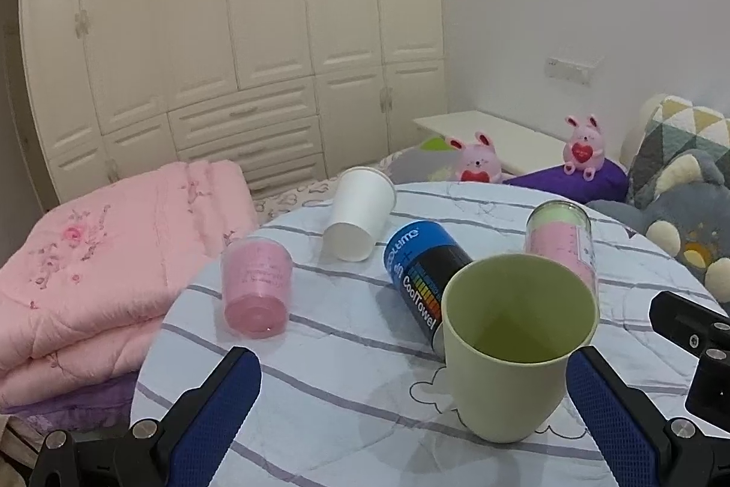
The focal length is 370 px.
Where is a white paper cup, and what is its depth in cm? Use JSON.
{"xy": [364, 202], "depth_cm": 37.3}
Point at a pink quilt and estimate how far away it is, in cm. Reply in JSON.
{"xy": [143, 250], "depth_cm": 73.0}
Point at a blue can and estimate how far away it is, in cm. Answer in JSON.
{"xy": [420, 258], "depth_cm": 28.4}
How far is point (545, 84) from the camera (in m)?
1.388
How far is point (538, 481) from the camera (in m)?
0.177
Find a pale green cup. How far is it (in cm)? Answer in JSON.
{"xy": [517, 315], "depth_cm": 21.6}
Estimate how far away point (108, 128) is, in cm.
132.6
